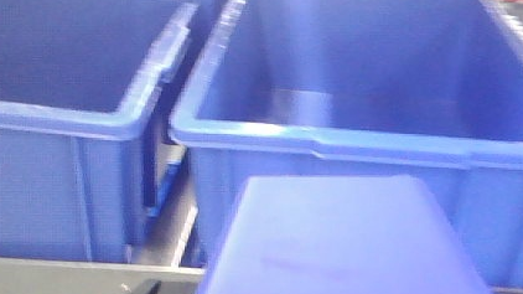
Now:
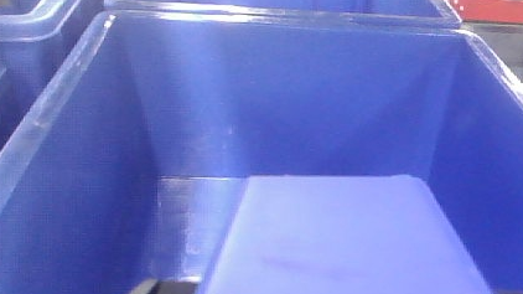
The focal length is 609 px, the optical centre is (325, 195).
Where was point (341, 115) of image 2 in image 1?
[395, 52]
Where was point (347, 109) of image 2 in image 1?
[399, 47]
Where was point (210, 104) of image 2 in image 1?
[306, 40]
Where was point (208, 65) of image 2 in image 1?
[307, 12]
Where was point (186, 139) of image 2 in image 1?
[288, 64]
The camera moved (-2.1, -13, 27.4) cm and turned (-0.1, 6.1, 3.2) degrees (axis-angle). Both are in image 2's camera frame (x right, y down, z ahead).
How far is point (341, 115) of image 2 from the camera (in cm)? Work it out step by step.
In image 1: (395, 52)
Lens distortion: small
With the camera's turn undone = (395, 52) rotated by (0.1, -6.1, -3.2) degrees = (322, 50)
Shift in y = 50 - 115 = -65 px
Pixels from centre = 50 - 195 = -145 px
Depth = (focal length · move down - pixels from centre · move ahead) / shift = (609 · (-13) - (-145) · 27.4) / (-65) = (-7917 - (-3973)) / (-65) = -3944 / (-65) = 60.7 cm
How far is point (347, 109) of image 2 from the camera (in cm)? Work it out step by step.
In image 1: (399, 47)
Lens distortion: small
With the camera's turn undone = (399, 47) rotated by (0.1, -6.1, -3.2) degrees = (326, 45)
Shift in y = 45 - 109 = -64 px
Pixels from centre = 45 - 195 = -150 px
Depth = (focal length · move down - pixels from centre · move ahead) / shift = (609 · (-13) - (-150) · 27.4) / (-64) = (-7917 - (-4110)) / (-64) = -3807 / (-64) = 59.5 cm
